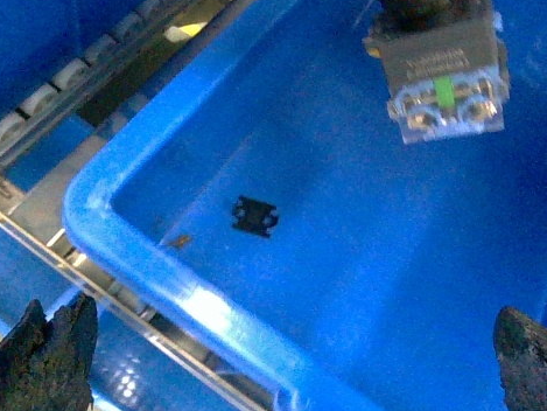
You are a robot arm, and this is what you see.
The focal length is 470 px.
(1) Looking at this photo, what's the depth of pixel [440, 220]? I need it in centimeters.
Solution: 41.9 centimeters
(2) Looking at this photo, what's the depth of pixel [533, 235]? I need it in centimeters.
Solution: 44.7 centimeters
(3) Looking at this photo, what's the depth of pixel [320, 208]? I need it in centimeters.
Solution: 38.0 centimeters
(4) Looking at this photo, what's the depth of pixel [160, 253]? I need it in centimeters.
Solution: 16.6 centimeters
